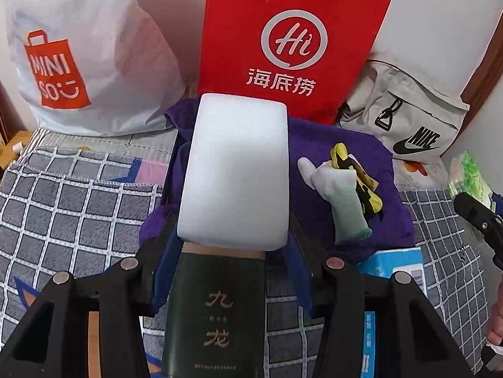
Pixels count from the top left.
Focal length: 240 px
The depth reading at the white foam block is 4.4in.
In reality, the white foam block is 1.9in wide.
